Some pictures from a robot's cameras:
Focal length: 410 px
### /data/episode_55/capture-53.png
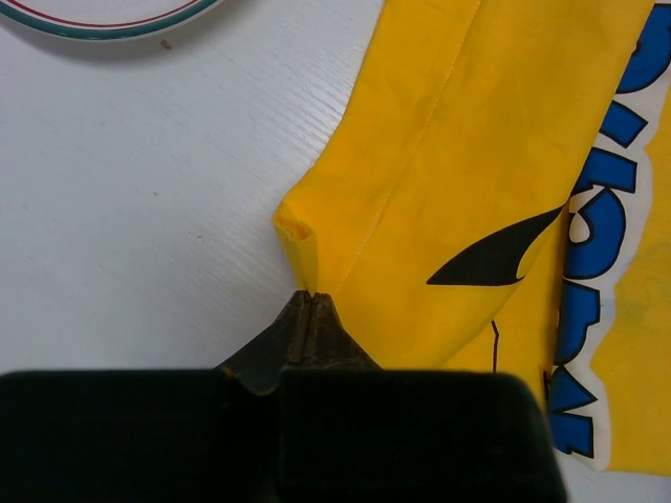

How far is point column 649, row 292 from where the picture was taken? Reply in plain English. The camera is separated from point column 649, row 292 by 0.202m.
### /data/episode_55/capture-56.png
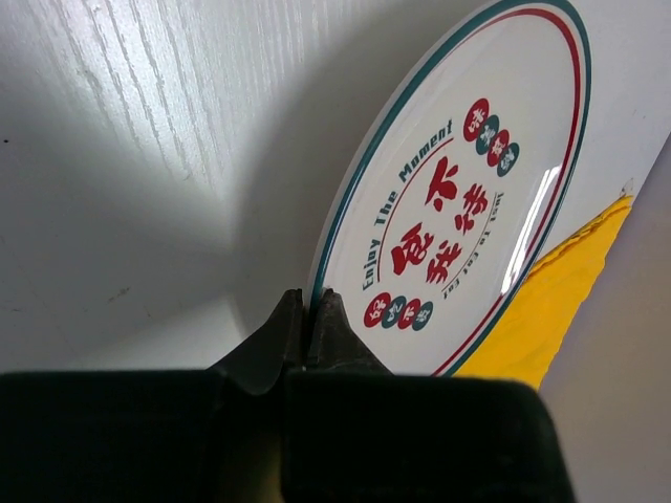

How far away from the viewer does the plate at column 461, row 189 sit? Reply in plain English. The camera sees the plate at column 461, row 189 at a depth of 0.198m.
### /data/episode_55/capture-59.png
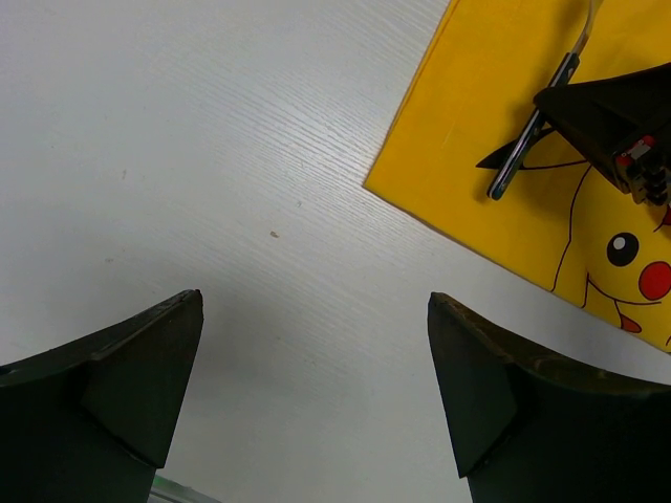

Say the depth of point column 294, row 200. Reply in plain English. The estimated depth of point column 294, row 200 from the camera is 0.309m.
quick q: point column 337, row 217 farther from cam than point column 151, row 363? yes
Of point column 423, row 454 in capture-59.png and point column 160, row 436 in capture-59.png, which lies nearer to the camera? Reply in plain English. Between point column 423, row 454 in capture-59.png and point column 160, row 436 in capture-59.png, the lens is nearest to point column 160, row 436 in capture-59.png.
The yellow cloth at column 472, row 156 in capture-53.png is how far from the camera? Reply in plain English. The camera's distance to the yellow cloth at column 472, row 156 in capture-53.png comes out to 0.199m.
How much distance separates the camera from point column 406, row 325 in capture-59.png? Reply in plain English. The camera's distance to point column 406, row 325 in capture-59.png comes out to 0.329m.
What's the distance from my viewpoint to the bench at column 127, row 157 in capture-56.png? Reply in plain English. The bench at column 127, row 157 in capture-56.png appears at a camera distance of 0.105m.
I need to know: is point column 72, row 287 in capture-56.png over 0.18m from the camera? no
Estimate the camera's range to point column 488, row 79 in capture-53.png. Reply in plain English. The camera sees point column 488, row 79 in capture-53.png at a depth of 0.203m.
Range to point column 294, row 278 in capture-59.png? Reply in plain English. The range from the camera to point column 294, row 278 in capture-59.png is 0.315m.
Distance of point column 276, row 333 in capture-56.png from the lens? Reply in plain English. Measured from the camera, point column 276, row 333 in capture-56.png is 0.100m away.
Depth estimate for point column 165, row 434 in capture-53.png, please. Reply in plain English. The photo places point column 165, row 434 in capture-53.png at a depth of 0.031m.
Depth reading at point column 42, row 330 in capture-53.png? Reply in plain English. The distance from the camera to point column 42, row 330 in capture-53.png is 0.230m.
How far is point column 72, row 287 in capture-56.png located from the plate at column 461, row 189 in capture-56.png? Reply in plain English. The distance of point column 72, row 287 in capture-56.png from the plate at column 461, row 189 in capture-56.png is about 0.165m.
